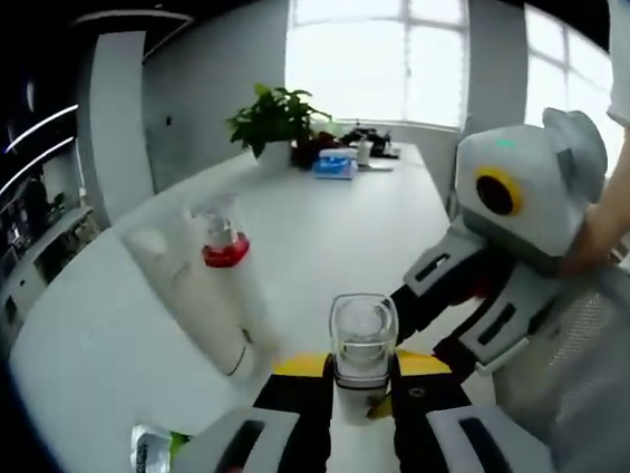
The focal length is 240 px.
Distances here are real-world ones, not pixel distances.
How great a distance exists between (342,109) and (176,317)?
2244 millimetres

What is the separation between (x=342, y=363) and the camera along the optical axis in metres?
0.099

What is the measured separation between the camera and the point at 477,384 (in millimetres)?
159

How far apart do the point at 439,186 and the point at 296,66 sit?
1.833m

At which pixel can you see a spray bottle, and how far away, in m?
[225,257], 0.179 m

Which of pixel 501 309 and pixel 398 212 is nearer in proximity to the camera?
pixel 501 309

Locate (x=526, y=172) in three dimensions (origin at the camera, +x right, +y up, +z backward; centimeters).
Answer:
(8.3, 2.8, -6.4)

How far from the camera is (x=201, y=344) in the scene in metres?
0.155

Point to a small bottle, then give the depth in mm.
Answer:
(362,351), 95 mm

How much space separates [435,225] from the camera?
446 mm

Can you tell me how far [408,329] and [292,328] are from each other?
16.9cm

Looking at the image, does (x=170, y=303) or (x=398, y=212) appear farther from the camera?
(x=398, y=212)

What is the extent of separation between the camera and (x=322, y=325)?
0.265 m

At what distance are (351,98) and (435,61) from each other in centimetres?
86.6

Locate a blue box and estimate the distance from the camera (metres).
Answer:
[335, 165], 0.741 metres

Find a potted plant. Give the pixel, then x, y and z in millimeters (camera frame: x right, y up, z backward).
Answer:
[273,122], at (-161, 408, -772)

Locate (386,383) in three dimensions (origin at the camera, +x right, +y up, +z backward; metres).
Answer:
(0.032, -0.071, -0.094)

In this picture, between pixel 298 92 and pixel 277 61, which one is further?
pixel 277 61

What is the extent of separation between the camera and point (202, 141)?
243.8cm

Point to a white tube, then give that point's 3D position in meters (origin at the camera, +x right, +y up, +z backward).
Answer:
[192,296], at (-0.087, -0.039, -0.145)

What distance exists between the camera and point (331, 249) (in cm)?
40.5

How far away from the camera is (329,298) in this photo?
304mm
